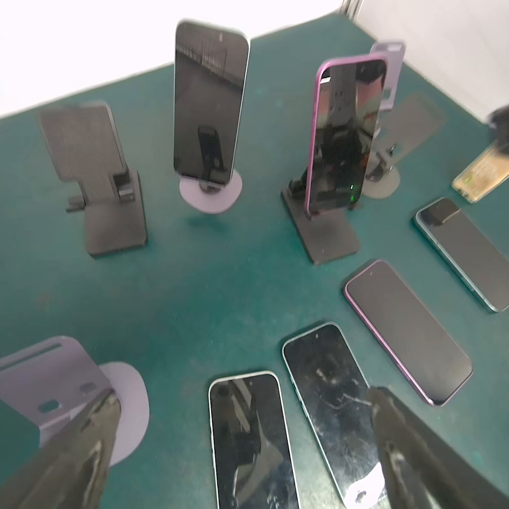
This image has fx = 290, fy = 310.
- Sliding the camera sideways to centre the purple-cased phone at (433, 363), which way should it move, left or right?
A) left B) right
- B
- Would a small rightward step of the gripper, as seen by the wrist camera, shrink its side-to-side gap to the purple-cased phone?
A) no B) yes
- B
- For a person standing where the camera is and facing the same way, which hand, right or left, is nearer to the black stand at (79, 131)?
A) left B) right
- A
